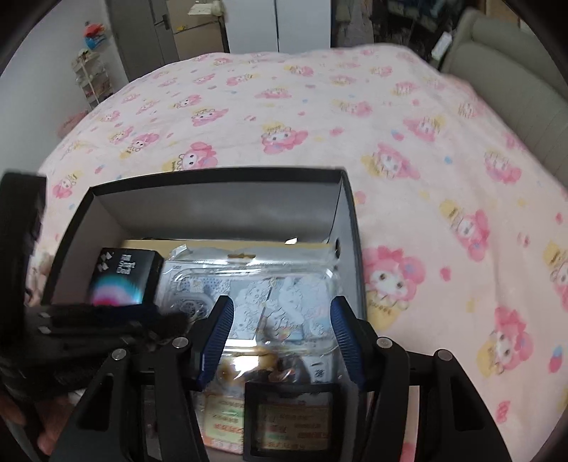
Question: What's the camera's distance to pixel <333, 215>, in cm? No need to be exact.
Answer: 21 centimetres

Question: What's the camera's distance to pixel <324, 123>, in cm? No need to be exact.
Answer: 36 centimetres

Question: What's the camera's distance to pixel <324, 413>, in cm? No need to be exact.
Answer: 12 centimetres

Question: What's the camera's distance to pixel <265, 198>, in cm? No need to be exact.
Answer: 20 centimetres

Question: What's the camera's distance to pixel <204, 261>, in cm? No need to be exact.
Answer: 20 centimetres

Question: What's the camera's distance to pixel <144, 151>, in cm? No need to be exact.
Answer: 36 centimetres

